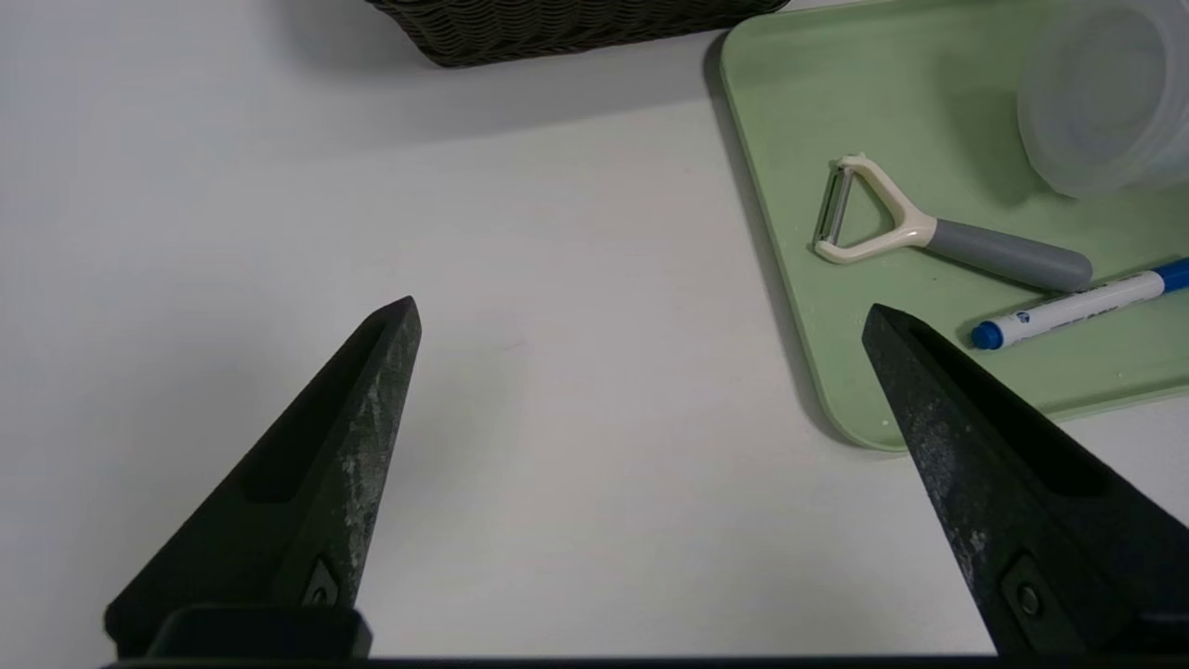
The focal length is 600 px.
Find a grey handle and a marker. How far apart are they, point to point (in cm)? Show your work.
Grey handle: pixel (1025, 261), depth ≈ 31.5 cm
Marker: pixel (1017, 326), depth ≈ 30.7 cm
Offset in the image plane ≈ 3.6 cm
Depth offset = 31.5 - 30.7 = 0.8 cm
Straight-line distance = √(offset in the image plane² + depth offset²) = √(3.6² + 0.8²) = 3.7 cm
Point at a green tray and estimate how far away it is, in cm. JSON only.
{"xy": [881, 80], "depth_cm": 36.8}
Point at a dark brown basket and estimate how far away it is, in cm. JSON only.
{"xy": [464, 31], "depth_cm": 32.2}
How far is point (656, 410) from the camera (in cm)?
30.9
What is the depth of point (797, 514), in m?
0.296
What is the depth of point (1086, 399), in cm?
31.4
